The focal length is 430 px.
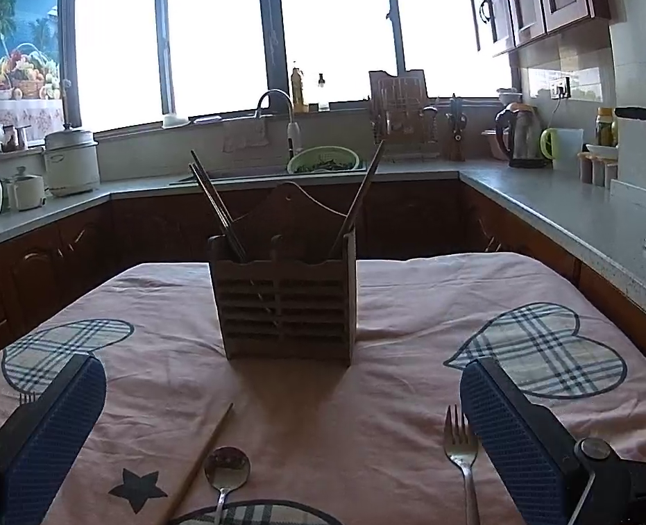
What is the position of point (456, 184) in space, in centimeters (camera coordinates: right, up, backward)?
(50.3, 28.3, -152.1)

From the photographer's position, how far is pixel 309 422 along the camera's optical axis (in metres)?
0.358

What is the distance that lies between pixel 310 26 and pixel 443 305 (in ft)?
6.626

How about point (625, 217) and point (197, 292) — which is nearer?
point (197, 292)

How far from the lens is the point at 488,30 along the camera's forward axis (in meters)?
1.640

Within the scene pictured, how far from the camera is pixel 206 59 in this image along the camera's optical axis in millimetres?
2174

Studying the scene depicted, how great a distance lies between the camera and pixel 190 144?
213.5cm

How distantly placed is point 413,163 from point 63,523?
1749 mm

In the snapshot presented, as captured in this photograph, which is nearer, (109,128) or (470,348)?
(470,348)

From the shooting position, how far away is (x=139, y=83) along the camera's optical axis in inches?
87.64

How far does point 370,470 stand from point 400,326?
23.9 centimetres

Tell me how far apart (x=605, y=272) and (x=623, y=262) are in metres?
0.033

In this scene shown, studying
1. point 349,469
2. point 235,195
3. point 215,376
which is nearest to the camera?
point 349,469

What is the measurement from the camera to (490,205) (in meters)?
1.163

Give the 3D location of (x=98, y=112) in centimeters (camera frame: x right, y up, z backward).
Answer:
(-139.7, 93.6, -229.6)

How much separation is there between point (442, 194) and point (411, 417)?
51.03 inches

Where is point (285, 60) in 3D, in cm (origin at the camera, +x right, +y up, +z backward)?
(-18.7, 108.9, -212.8)

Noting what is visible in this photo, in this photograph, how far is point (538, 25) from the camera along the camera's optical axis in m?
1.119

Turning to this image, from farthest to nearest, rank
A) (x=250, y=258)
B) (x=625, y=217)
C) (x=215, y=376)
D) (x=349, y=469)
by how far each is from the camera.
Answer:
(x=625, y=217), (x=250, y=258), (x=215, y=376), (x=349, y=469)

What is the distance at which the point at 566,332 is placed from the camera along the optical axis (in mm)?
438

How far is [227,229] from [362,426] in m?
0.262

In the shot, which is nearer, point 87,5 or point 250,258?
point 250,258

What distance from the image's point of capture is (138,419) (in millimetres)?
355
